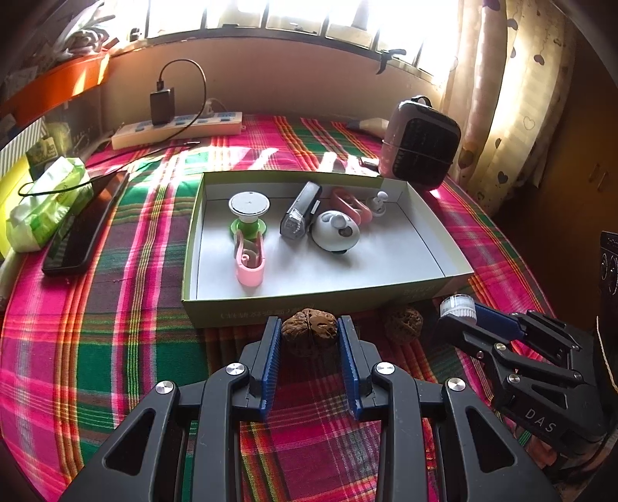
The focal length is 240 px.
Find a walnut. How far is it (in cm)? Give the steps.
Pixel: (309, 331)
Edges: (282, 335), (336, 329)
Size in pixels = sqrt((336 - 282)^2 + (335 - 329)^2) = 54 px
True size ≈ 2.5 cm
Depth = focal length * true size / size in pixels = 240 * 2.5 / 54 = 11.1 cm
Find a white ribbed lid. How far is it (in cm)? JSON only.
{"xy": [460, 306], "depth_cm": 13.5}
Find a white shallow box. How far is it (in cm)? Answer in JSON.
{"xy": [404, 258], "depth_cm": 22.6}
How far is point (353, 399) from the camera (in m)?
0.069
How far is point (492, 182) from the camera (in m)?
0.683
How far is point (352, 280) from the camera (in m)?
0.196
